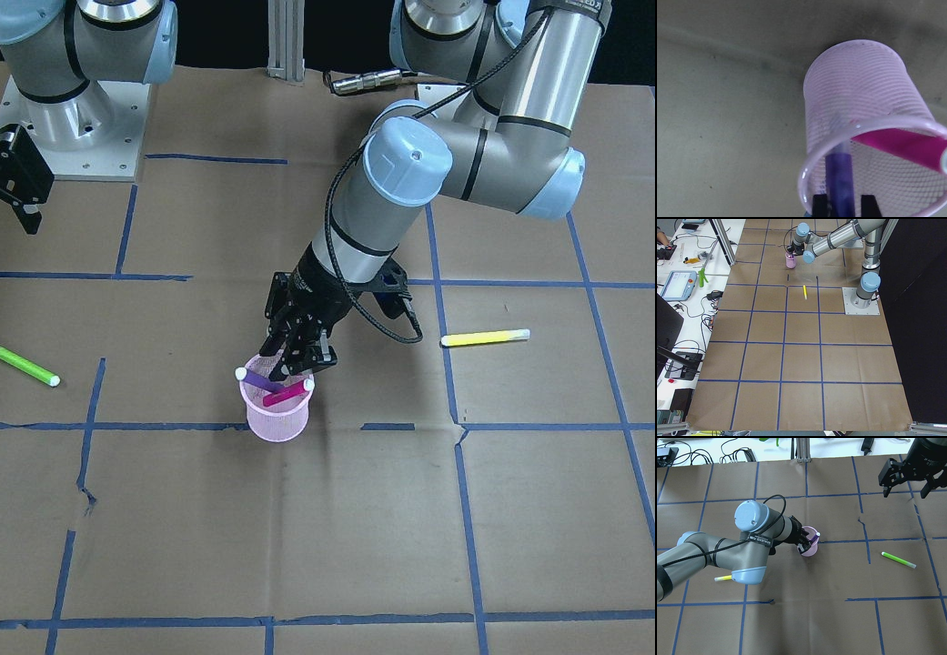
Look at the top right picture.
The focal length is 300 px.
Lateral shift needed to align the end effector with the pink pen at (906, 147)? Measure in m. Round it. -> Probably 0.03 m right.
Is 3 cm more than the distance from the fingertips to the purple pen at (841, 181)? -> Yes.
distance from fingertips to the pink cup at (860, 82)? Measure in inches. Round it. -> About 3 in straight-line.
